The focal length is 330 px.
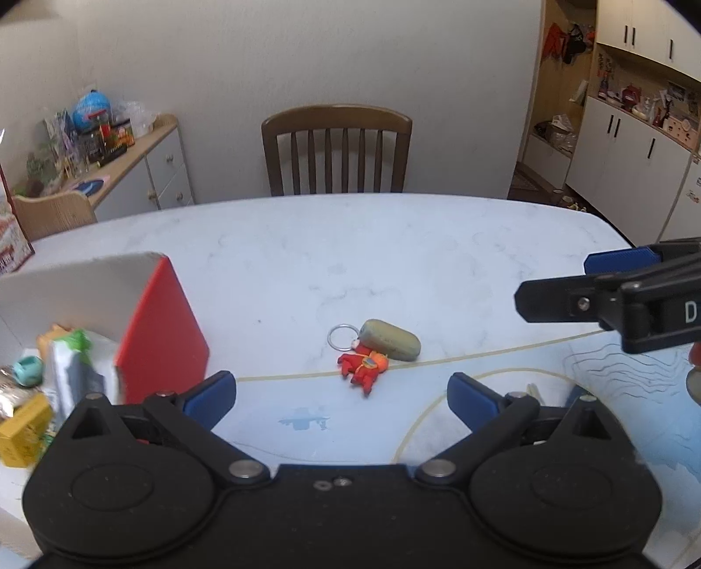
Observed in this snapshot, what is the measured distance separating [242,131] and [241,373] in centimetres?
90.9

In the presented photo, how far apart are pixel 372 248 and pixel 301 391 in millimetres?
192

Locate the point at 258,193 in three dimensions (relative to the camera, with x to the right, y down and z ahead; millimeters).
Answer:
(-304, -368, 1059)

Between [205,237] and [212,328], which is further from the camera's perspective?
[205,237]

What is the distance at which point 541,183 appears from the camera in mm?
2229

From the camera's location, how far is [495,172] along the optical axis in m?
1.115

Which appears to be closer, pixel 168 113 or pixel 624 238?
pixel 168 113

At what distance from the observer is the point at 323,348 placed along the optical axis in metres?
0.271

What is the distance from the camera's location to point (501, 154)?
106.3 cm

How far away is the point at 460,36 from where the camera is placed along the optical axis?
0.741 m

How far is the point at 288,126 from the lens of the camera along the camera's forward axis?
0.811 m

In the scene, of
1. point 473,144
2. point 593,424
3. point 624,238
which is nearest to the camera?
point 593,424

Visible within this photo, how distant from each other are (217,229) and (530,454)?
1.364 feet

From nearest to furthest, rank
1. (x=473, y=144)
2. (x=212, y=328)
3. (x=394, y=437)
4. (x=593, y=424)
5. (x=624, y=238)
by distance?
(x=593, y=424), (x=394, y=437), (x=212, y=328), (x=473, y=144), (x=624, y=238)

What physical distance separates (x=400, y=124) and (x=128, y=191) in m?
0.720

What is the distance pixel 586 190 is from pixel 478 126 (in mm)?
1474

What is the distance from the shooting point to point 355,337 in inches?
11.02

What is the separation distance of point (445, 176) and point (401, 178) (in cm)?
27.0

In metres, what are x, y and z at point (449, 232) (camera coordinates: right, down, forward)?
(0.131, -0.088, 0.399)

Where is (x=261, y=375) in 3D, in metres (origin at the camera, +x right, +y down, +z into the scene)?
(-0.068, 0.060, 0.250)

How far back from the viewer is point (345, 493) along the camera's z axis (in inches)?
2.18

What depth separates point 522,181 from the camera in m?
2.313
